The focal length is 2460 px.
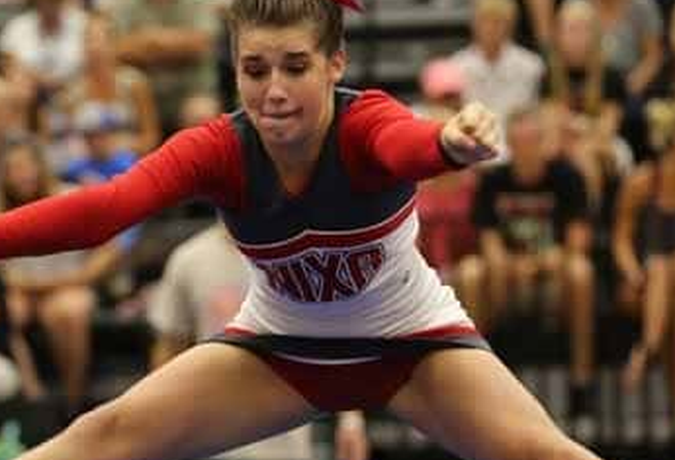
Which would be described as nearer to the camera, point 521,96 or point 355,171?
point 355,171

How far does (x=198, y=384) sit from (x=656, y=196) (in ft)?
19.3

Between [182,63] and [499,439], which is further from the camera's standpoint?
[182,63]

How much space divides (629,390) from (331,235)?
19.1 ft

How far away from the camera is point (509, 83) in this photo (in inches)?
519

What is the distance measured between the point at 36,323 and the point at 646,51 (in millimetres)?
3653

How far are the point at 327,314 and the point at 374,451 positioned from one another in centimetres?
481

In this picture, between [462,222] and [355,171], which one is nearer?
[355,171]

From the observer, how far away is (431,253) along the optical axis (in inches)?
472

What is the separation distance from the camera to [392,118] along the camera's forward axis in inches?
240

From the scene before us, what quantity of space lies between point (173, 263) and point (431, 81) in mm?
3314

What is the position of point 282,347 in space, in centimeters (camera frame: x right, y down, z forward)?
(-14, 31, 645)

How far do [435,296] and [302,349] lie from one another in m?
0.39

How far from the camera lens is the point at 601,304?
40.1 feet

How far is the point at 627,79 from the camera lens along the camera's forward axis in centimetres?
1336

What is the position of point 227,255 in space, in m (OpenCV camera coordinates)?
(-0.44, 0.10, 9.99)

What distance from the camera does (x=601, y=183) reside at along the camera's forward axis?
1246cm

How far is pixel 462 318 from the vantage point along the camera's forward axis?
6574 millimetres

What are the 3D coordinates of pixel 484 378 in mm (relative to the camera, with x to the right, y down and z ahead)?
(375, 380, 6293)

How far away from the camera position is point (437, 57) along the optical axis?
47.5ft

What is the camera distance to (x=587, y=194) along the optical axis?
12.1 metres
